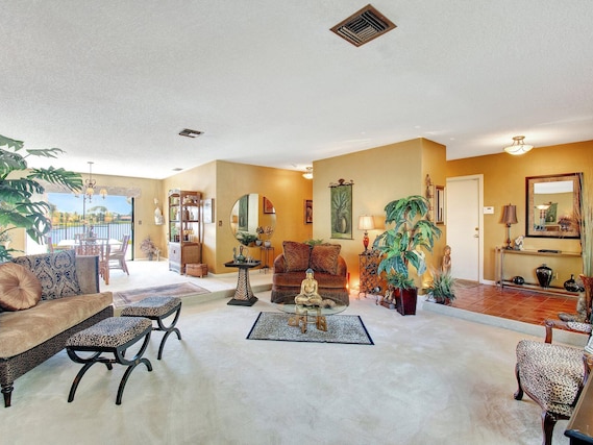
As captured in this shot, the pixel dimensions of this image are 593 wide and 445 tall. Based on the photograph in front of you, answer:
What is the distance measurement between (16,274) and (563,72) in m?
5.34

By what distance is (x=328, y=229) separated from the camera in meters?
6.40

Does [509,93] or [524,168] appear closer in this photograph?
[509,93]

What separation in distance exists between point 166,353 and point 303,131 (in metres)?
3.34

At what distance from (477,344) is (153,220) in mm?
9029

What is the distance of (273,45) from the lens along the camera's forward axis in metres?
2.27

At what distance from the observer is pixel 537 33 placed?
2211mm

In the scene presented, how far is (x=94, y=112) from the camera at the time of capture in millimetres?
3571

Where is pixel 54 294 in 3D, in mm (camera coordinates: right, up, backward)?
(-2632, -783, -3232)

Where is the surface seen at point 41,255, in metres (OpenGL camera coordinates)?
(-2.79, -0.37, -3.24)

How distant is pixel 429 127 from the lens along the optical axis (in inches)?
172

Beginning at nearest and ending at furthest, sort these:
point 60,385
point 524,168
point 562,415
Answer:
point 562,415, point 60,385, point 524,168

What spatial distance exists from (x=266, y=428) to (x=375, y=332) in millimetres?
2082

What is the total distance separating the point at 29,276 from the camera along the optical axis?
296cm

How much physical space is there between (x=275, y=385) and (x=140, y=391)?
106 centimetres

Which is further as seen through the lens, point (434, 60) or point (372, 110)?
point (372, 110)

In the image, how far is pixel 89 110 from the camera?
3.53 metres

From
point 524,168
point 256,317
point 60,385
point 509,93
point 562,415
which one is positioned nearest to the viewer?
point 562,415

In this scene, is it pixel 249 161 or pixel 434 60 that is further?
pixel 249 161

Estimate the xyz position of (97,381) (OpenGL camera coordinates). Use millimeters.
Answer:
(-1664, -1331, -2497)

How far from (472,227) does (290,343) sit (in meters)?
4.94

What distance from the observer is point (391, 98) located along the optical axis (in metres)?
3.31

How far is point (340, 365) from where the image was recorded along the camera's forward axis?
286cm
